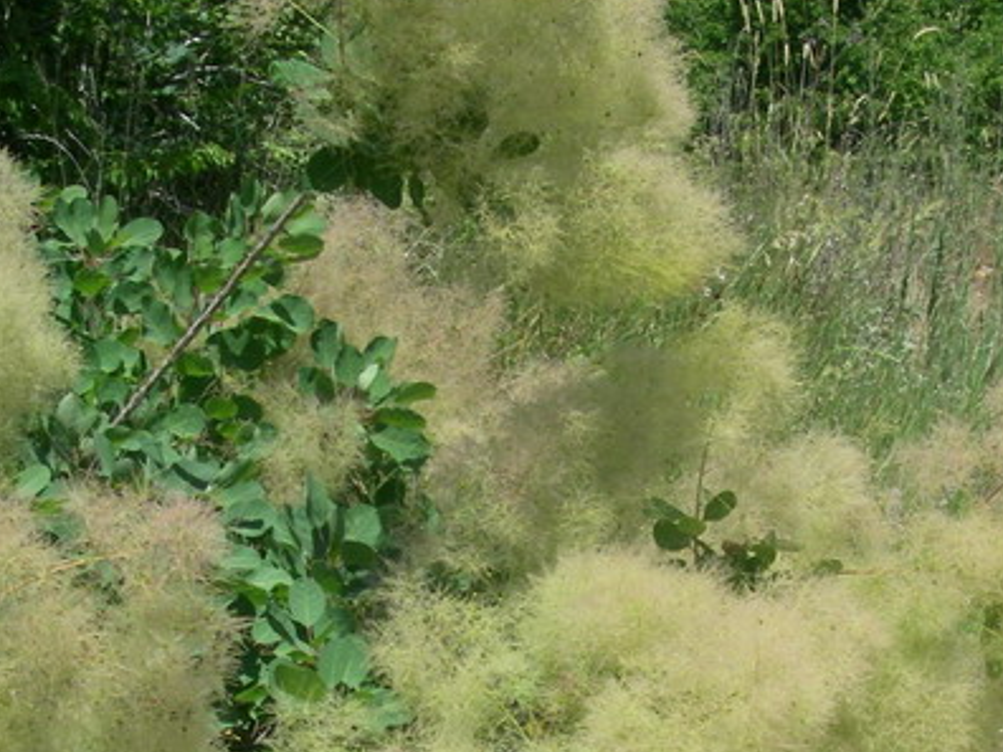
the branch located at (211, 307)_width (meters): 0.01
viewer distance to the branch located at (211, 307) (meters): 2.09
